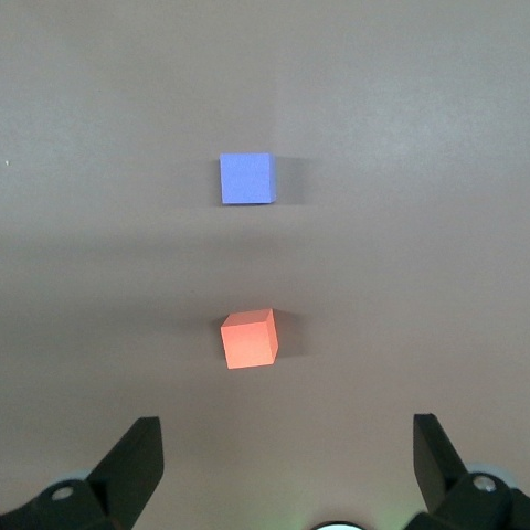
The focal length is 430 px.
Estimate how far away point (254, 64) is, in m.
0.548
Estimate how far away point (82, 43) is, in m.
0.547
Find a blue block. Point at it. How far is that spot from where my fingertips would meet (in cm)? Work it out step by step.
Where the fingertips would meet: pixel (288, 422), depth ≈ 16.4 cm
Blue block: pixel (248, 173), depth ≈ 52.0 cm
Forward = object depth - fingertip depth = 52.0 - 16.4 = 35.6 cm
Right of the fingertips ≈ -7.1 cm
Down from the fingertips ≈ -17.3 cm
Total distance = √(forward² + right² + down²) = √(35.6² + (-7.1)² + (-17.3)²) = 40.2 cm
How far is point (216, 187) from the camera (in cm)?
58.2
